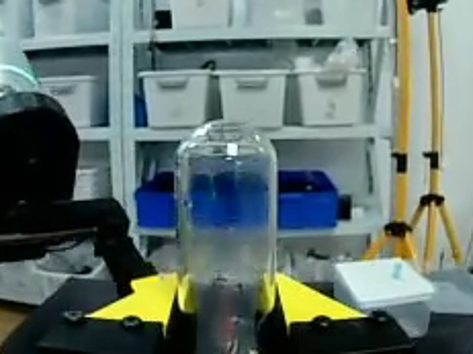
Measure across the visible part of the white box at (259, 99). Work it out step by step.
Actual span ≈ 24.4 cm
Edges: (222, 99), (283, 99)
Span in the image = 283 − 222 = 61 px
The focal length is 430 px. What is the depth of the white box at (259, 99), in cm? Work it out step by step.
Depth = focal length × actual span ÷ span in the image = 430 × 24.4 ÷ 61 = 172.0 cm
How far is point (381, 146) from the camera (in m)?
2.21
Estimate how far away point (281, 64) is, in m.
2.15
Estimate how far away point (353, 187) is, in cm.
228.7
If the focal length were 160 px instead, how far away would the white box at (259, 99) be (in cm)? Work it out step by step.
Depth = focal length × actual span ÷ span in the image = 160 × 24.4 ÷ 61 = 64.0 cm
